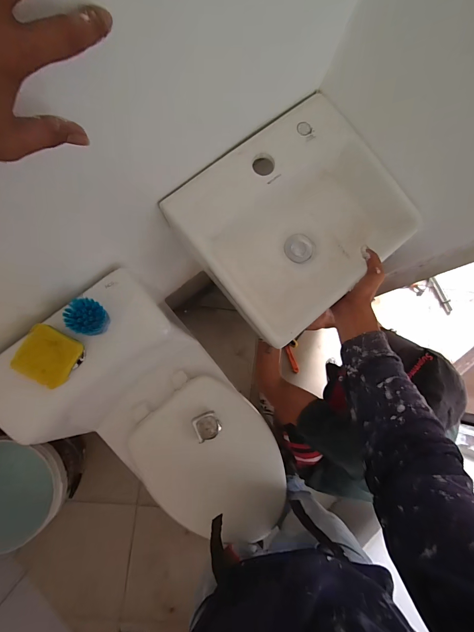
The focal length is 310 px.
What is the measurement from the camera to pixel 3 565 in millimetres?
1021

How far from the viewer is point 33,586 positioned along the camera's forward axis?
1087 millimetres

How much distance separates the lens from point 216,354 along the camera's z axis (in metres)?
1.290

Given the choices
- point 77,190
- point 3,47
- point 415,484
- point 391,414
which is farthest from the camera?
point 77,190

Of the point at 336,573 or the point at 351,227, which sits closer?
the point at 336,573

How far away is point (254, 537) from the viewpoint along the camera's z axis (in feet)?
2.681

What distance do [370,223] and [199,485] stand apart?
0.734 meters

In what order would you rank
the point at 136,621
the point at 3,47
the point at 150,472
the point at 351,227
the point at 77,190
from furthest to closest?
the point at 136,621
the point at 150,472
the point at 351,227
the point at 77,190
the point at 3,47

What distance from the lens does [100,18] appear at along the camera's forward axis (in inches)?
8.15

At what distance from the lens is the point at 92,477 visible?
3.826 feet

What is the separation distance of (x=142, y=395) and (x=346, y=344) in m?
0.556

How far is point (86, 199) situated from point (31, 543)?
1.286 metres

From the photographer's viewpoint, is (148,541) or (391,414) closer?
(391,414)

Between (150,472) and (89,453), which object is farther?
(89,453)

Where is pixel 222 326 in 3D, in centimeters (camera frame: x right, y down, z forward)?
(-5.8, 4.3, 126.1)

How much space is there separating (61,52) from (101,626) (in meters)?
1.630

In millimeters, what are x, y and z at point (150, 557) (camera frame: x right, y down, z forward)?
(-335, 931, 1191)

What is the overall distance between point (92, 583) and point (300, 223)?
1.458 meters

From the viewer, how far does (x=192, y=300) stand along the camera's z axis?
122.6cm

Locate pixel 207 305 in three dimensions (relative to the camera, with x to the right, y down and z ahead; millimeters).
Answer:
(-117, -43, 1236)

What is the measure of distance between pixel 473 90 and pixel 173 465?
96.3 centimetres

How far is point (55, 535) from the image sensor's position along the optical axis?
3.769 ft

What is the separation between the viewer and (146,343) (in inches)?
24.00
